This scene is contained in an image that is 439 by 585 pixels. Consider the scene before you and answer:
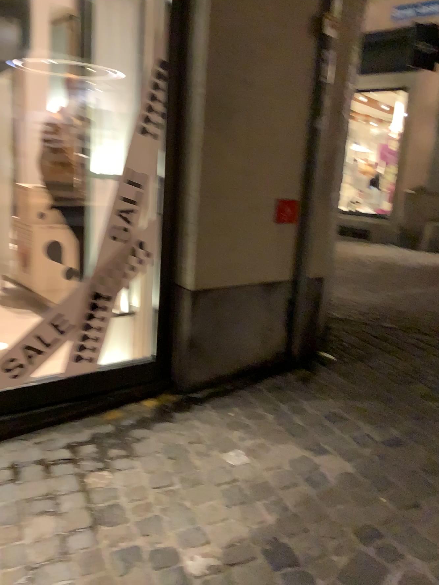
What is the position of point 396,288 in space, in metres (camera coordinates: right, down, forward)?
(1.48, -0.04, 4.41)

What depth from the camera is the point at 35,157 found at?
13.4 feet

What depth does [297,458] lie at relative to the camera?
204 cm

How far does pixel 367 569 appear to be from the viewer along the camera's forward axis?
1.56 meters

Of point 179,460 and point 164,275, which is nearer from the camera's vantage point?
point 179,460

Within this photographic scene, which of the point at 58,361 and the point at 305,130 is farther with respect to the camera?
the point at 305,130

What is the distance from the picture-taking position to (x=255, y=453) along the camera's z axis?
6.82 ft

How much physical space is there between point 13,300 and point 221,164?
2.42 metres

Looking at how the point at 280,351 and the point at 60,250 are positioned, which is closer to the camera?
the point at 280,351

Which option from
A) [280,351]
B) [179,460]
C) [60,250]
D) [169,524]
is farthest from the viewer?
[60,250]

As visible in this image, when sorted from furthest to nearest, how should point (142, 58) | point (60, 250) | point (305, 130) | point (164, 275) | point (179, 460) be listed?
1. point (60, 250)
2. point (305, 130)
3. point (164, 275)
4. point (142, 58)
5. point (179, 460)

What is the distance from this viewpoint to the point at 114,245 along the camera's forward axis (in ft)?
7.68

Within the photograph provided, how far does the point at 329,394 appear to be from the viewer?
252 centimetres

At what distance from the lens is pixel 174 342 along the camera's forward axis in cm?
252

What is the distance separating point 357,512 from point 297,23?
215 cm

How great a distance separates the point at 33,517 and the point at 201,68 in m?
1.84

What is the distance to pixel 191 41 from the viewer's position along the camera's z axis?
7.15 feet

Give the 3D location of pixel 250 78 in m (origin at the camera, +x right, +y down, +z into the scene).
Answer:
(0.14, -0.99, 2.41)

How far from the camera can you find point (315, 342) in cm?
308

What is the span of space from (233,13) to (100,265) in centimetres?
125

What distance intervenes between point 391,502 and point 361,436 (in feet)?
1.27

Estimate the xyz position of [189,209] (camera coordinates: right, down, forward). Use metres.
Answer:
(-0.14, -0.38, 2.37)

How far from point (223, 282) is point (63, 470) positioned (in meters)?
1.13
